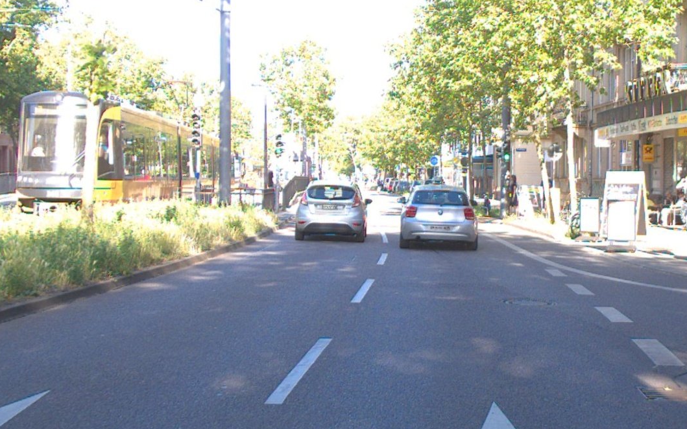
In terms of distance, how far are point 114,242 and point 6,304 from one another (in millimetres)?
4904

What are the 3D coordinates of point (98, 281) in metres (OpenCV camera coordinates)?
(-3.05, 0.80, 13.61)

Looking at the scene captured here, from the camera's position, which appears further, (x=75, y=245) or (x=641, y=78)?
(x=641, y=78)

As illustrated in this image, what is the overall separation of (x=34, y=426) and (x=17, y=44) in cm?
6551

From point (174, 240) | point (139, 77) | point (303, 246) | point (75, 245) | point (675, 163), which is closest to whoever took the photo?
point (75, 245)

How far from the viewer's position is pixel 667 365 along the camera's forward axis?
8892 mm

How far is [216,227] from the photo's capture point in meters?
22.9

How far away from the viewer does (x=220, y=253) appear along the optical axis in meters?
20.1

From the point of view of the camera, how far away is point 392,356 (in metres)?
9.25

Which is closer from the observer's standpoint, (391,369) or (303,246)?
(391,369)

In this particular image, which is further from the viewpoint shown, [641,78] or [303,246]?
[641,78]

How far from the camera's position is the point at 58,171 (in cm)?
2790

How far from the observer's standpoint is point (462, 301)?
13.6 metres

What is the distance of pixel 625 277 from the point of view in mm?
17800

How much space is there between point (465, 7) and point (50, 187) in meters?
13.4

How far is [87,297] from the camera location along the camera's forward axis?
12.9 meters

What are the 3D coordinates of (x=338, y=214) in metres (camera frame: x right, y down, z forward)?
(-0.10, 0.00, 24.75)

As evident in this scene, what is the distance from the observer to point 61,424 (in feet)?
21.8

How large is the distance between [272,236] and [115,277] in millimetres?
13296

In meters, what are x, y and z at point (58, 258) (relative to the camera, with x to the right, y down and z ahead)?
(-3.40, 0.49, 13.02)

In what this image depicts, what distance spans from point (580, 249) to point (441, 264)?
22.1ft

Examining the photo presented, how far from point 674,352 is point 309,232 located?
1576 cm

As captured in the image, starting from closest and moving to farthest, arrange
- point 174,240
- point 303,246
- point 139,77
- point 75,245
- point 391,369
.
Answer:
point 391,369, point 75,245, point 174,240, point 303,246, point 139,77
